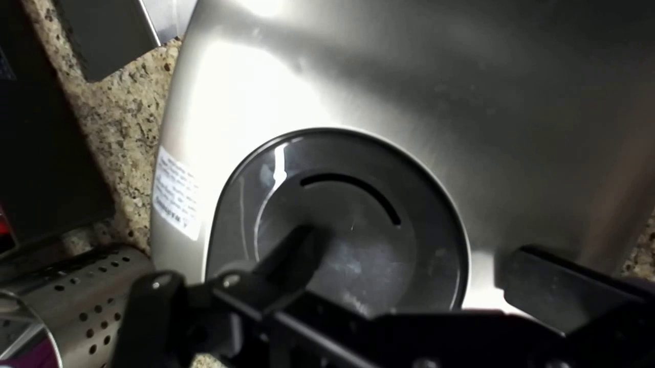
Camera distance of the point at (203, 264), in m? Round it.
0.18
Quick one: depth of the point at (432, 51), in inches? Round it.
6
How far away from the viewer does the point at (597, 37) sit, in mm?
131
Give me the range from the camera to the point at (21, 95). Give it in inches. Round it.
14
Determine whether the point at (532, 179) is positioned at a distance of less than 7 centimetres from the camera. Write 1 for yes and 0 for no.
0
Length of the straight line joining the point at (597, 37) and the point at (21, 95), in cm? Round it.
46
